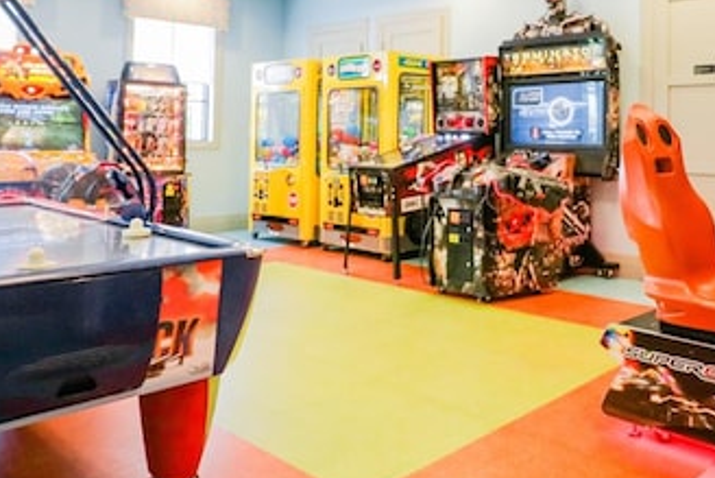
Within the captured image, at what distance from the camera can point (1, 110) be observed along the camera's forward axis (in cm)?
654

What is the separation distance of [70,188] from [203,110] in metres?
3.22

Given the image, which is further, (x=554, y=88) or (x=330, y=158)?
(x=330, y=158)

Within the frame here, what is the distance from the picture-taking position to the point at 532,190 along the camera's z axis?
4.89m

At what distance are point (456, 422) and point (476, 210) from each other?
86.1 inches

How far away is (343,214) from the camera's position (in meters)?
6.91

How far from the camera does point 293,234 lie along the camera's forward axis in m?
7.67

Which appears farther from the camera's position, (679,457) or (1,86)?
(1,86)

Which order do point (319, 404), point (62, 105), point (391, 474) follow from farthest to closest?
point (62, 105) → point (319, 404) → point (391, 474)

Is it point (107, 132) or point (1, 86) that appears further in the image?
point (1, 86)

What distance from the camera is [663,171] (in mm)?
2625

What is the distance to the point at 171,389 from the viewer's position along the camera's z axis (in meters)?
2.27

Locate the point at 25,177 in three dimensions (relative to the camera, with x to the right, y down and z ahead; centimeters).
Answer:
(-280, -55, 623)

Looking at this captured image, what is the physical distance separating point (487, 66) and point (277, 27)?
13.7ft

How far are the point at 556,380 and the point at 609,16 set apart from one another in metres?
3.84

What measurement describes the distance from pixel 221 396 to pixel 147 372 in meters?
1.20

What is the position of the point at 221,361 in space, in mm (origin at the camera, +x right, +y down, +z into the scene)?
(-398, 359, 2188)

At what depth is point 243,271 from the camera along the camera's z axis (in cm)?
214

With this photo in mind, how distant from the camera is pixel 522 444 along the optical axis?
2.55 m

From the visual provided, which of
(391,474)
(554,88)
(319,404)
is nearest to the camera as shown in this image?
(391,474)

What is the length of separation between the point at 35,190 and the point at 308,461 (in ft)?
15.4

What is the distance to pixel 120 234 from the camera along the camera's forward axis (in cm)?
273

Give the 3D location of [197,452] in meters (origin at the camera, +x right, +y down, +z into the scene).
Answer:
(-0.49, 0.67, 2.35)
